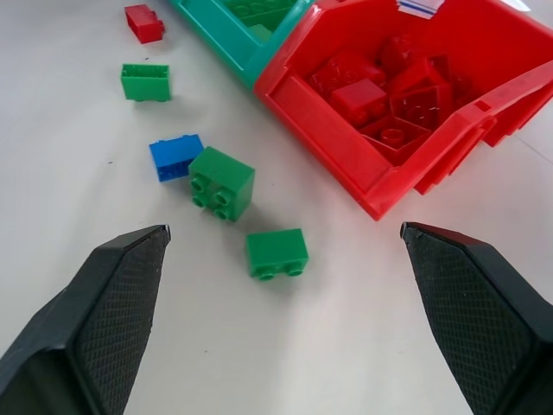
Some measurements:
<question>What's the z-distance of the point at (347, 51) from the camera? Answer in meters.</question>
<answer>0.242</answer>
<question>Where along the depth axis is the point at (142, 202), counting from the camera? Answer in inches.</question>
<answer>8.3</answer>
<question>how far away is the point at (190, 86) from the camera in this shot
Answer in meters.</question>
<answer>0.275</answer>
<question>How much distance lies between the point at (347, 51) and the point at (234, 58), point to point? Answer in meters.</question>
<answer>0.081</answer>
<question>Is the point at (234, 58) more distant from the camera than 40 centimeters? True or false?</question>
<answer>false</answer>
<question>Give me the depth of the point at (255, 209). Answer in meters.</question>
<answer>0.216</answer>
